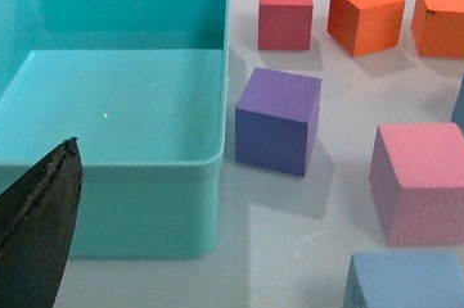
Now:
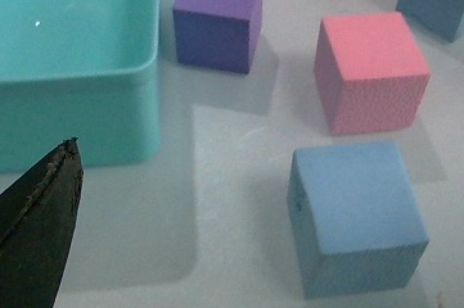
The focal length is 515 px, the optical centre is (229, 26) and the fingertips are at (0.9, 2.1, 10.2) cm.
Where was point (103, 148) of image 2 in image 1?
[162, 240]
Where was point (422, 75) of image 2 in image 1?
out of view
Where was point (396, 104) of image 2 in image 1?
[454, 216]
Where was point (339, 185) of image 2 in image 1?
[398, 293]
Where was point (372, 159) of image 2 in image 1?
[431, 270]
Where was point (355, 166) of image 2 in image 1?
[414, 275]
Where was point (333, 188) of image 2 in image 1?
[392, 295]
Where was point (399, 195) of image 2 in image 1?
out of view
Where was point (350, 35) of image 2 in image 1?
[406, 143]
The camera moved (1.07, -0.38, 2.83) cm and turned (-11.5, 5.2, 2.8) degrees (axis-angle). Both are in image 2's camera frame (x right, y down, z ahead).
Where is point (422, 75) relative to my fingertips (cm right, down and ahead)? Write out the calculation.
Match in image 1: out of view, so can't triangulate
Depth by eye ~ 32.8 cm
Right of the camera = (x - centre x) * depth / focal length = (422 - 229) * 32.8 / 515 = 12.3 cm
Down from the camera = (y - centre y) * depth / focal length = (75 - 26) * 32.8 / 515 = 3.1 cm
Offset = (right, down, depth) - fingertips = (12.3, 3.1, 32.8) - (0.9, 2.1, 10.2) = (11.4, 1.0, 22.6) cm
If I closed now, would that point be between the fingertips? no
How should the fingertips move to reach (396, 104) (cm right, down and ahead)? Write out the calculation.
Match in image 1: (454, 216)
Lens distortion: small, but there's too little parallax to triangulate reliably
Depth by eye ~ 34.8 cm
Right of the camera = (x - centre x) * depth / focal length = (396 - 229) * 34.8 / 515 = 11.3 cm
Down from the camera = (y - centre y) * depth / focal length = (104 - 26) * 34.8 / 515 = 5.3 cm
Offset = (right, down, depth) - fingertips = (11.3, 5.3, 34.8) - (0.9, 2.1, 10.2) = (10.4, 3.2, 24.6) cm
If I closed now, would that point be between the fingertips? no
